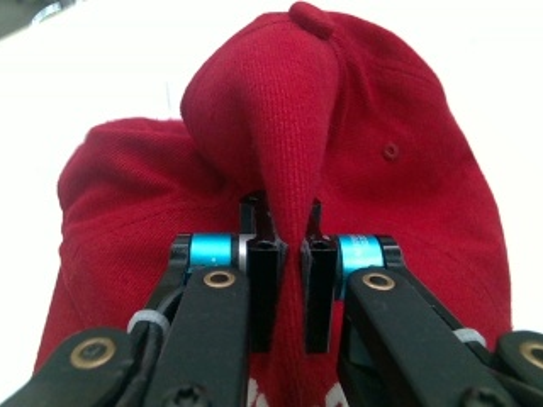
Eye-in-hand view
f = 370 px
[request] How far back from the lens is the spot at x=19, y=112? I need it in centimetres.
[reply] 27.8 cm.
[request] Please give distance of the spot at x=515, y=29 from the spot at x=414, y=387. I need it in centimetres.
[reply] 42.2 cm.
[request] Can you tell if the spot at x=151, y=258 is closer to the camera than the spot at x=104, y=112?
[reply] Yes.
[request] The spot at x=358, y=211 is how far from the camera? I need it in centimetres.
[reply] 16.5 cm.
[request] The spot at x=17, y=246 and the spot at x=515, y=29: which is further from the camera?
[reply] The spot at x=515, y=29.
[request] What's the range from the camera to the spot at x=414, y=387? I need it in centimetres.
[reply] 5.1 cm.
